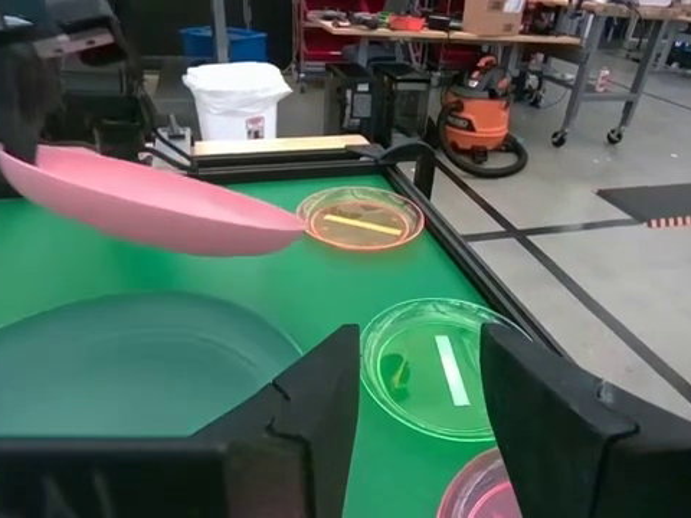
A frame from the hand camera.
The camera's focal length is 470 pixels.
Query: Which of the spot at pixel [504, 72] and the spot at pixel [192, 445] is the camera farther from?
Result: the spot at pixel [504, 72]
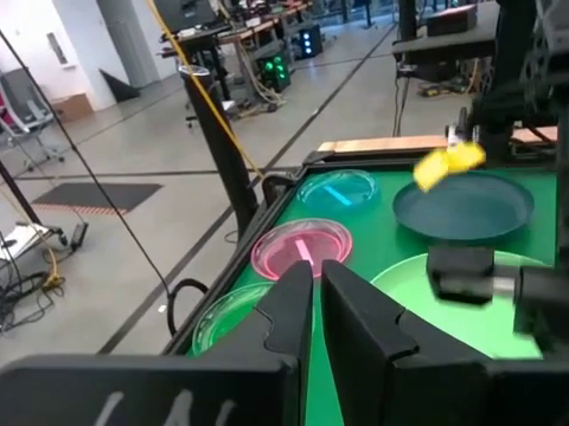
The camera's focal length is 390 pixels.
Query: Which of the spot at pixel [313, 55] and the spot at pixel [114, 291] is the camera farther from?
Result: the spot at pixel [313, 55]
